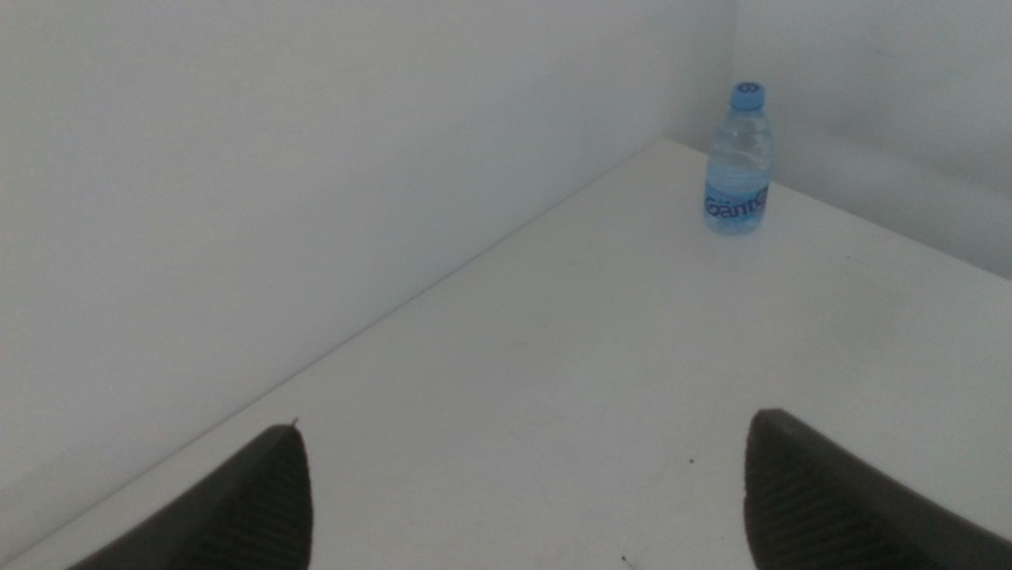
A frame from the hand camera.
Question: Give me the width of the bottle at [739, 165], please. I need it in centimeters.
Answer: 6.0 centimeters

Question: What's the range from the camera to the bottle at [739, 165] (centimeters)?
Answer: 72.2 centimeters

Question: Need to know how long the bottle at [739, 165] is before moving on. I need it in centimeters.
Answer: 15.9 centimeters

